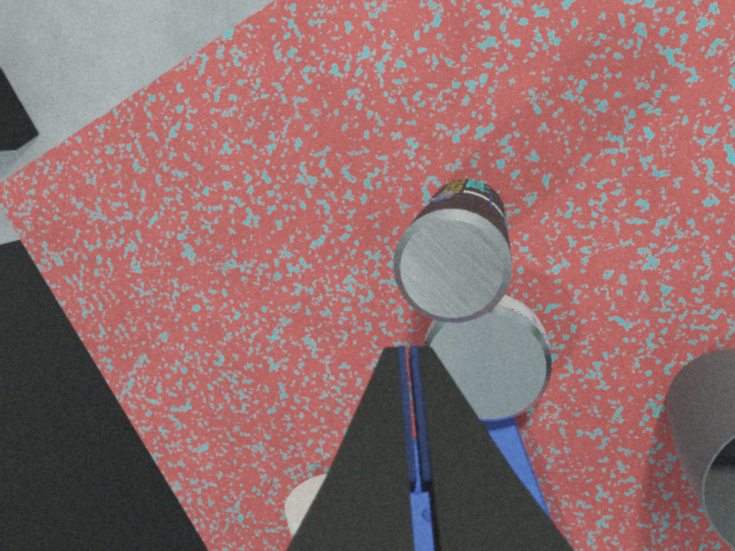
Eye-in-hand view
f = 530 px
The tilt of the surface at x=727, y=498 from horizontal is 85 deg.
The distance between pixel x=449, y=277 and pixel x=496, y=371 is 13.8 cm.
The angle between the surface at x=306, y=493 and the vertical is 0 deg.
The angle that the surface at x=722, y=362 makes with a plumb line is 9 deg.
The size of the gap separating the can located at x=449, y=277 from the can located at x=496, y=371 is 2.6 cm.
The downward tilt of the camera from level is 69 deg.
